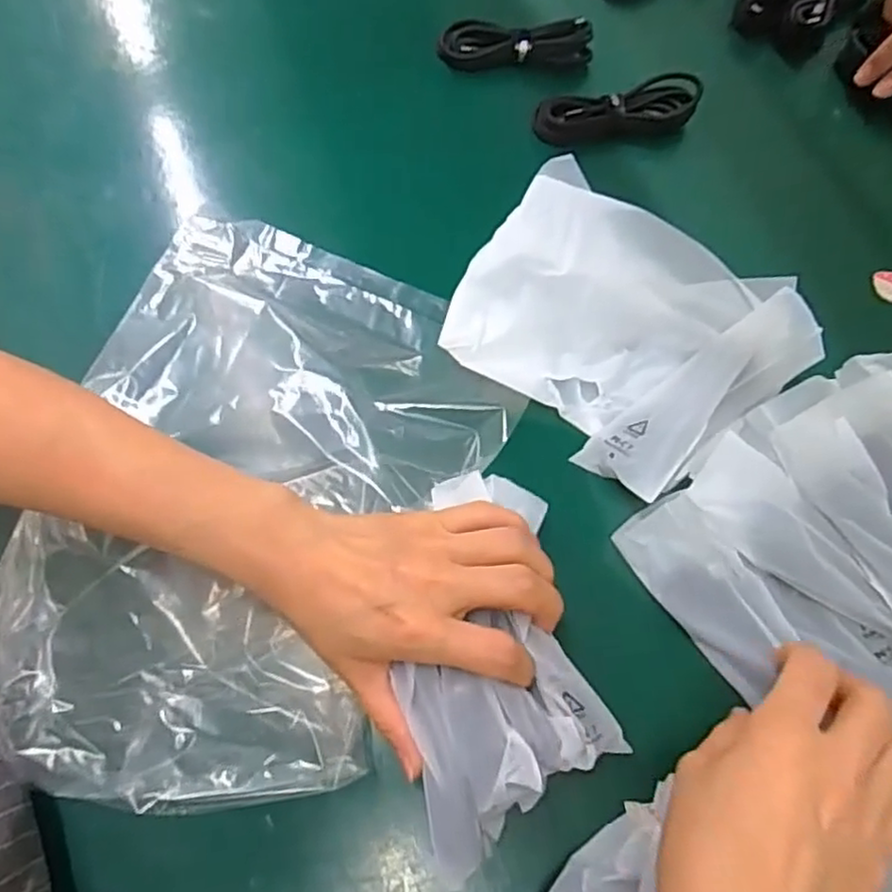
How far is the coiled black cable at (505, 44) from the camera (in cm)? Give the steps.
Edges: (436, 47), (590, 43)
Real size ≈ 11.5 cm
Size in pixels = √((590 - 436)² + (47 - 43)²) = 154 px
Focal length ≈ 690 px
Distance = focal length × real size / size in pixels = 690 × 11.5 / 154 = 51.5 cm
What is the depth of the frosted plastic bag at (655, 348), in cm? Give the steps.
Edges: (539, 170), (805, 371)
Real size ≈ 19.6 cm
Size in pixels = √((805 - 539)² + (371 - 170)²) = 333 px
Distance = focal length × real size / size in pixels = 690 × 19.6 / 333 = 40.6 cm
